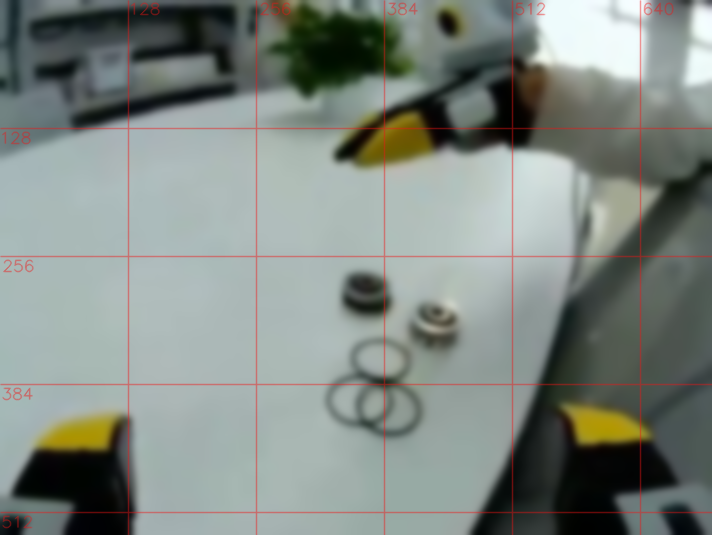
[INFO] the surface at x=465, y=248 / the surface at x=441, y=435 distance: 0.254 meters
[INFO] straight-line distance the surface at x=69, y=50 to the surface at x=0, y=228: 2.304 meters
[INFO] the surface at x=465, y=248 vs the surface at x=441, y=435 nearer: The surface at x=441, y=435
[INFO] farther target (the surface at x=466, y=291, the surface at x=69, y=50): The surface at x=69, y=50
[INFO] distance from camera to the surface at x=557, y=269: 0.414 meters
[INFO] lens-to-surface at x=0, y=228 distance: 0.395 meters
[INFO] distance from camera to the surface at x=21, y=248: 0.361 meters
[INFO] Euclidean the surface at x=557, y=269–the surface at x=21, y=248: 0.654 meters
